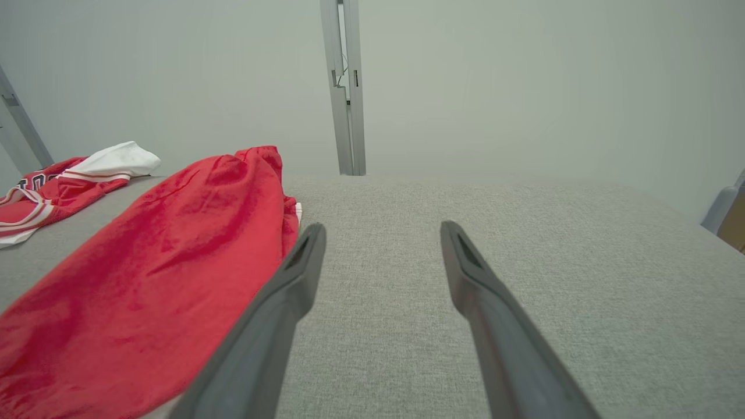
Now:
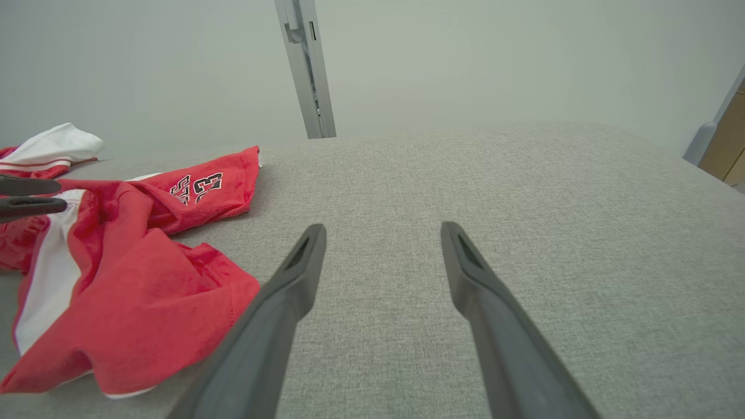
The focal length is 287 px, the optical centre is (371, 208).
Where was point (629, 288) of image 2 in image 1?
[643, 346]
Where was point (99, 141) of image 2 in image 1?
[157, 159]
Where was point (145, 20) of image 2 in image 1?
[208, 56]
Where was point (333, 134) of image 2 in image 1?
[362, 169]
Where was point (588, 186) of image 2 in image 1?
[607, 246]
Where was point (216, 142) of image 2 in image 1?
hidden
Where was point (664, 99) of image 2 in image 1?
[685, 162]
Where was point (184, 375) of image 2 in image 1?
hidden
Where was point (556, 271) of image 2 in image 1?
[576, 324]
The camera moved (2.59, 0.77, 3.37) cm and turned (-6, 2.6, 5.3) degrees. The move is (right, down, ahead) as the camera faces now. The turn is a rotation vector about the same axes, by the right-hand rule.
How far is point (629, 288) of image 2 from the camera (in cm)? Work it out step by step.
Match in image 1: (643, 346)
Lens distortion: too large to triangulate
Depth by eye ≈ 18.3 cm
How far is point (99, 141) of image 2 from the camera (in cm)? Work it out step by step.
Match in image 1: (157, 159)
Lens distortion: too large to triangulate
Depth by eye ≈ 46.8 cm
